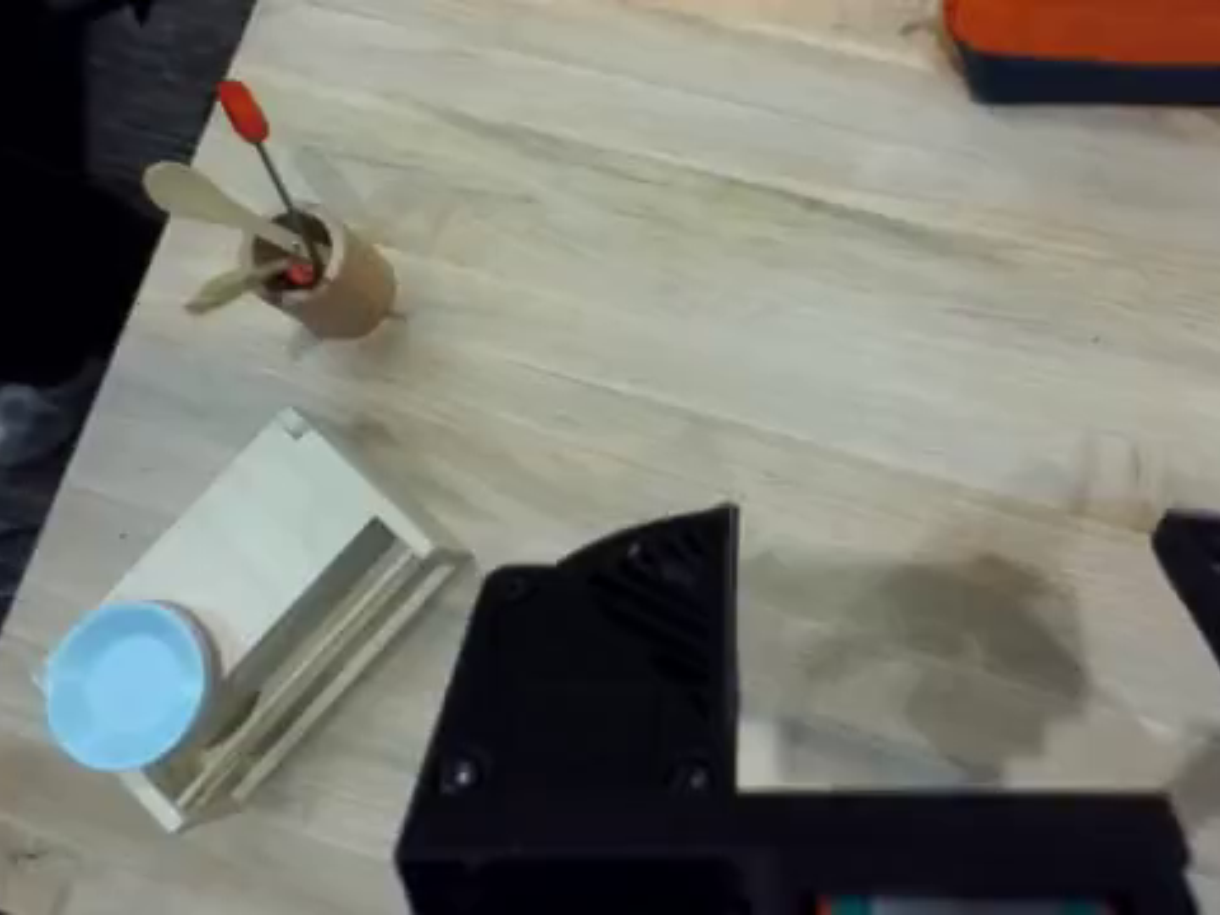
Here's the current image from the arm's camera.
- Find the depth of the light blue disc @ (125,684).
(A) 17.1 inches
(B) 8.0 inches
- (A) 17.1 inches
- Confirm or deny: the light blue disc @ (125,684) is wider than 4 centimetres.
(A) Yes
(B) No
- (A) Yes
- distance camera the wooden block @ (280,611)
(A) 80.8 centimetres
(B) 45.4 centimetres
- (B) 45.4 centimetres
